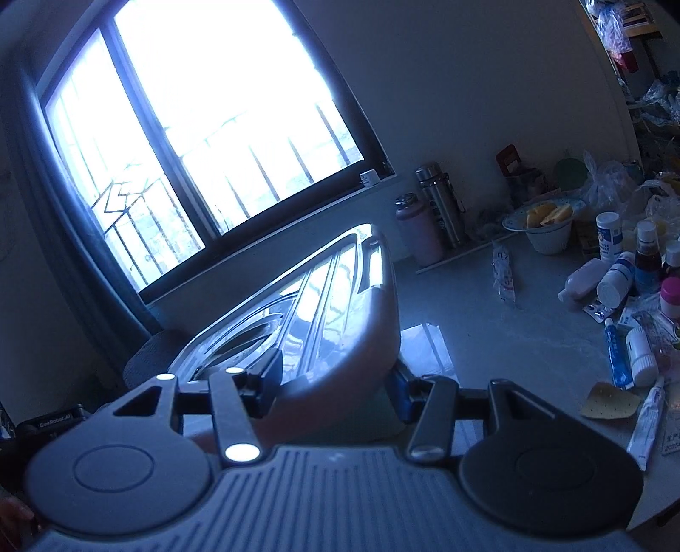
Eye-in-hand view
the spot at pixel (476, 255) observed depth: 0.690 meters
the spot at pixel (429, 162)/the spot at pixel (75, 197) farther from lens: the spot at pixel (75, 197)
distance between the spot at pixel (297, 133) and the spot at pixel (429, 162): 0.456 meters
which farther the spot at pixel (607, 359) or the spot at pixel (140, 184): the spot at pixel (140, 184)
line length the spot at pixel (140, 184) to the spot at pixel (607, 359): 1.531 meters
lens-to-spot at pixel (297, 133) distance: 0.952 meters
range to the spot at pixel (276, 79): 0.875 meters
